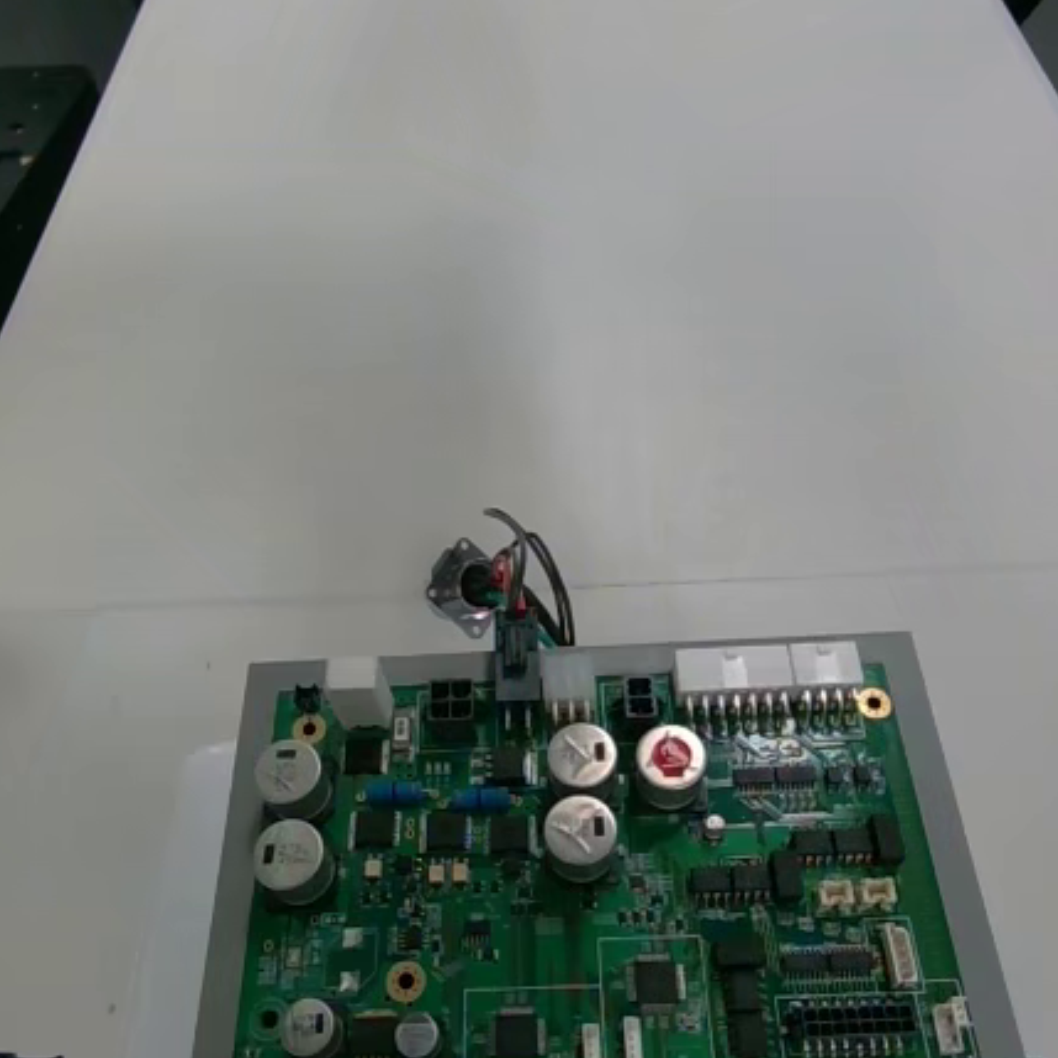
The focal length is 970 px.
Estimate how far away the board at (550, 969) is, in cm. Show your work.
Actual size ≈ 17.4 cm
Edges: (243, 977), (955, 960)
Apparent size = sqrt((955 - 243)^2 + (977 - 960)^2) = 712 px
Depth = focal length * actual size / apparent size = 970 * 17.4 / 712 = 23.7 cm
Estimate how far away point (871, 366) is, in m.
0.542
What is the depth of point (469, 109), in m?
0.726
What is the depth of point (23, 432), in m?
0.561
